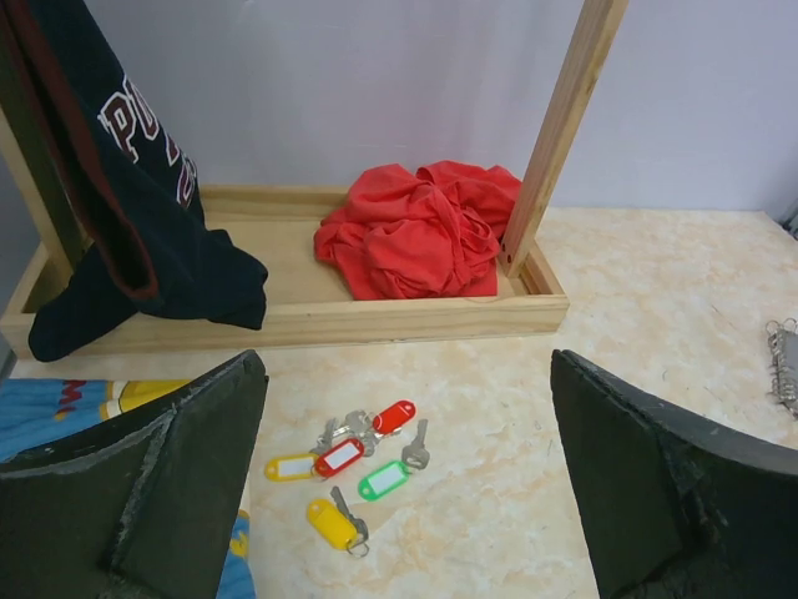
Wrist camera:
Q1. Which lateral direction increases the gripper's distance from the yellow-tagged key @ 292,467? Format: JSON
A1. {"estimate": "right"}

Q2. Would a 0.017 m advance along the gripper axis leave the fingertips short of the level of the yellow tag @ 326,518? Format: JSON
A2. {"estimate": true}

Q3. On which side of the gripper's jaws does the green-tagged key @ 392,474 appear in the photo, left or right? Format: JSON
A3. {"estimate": "left"}

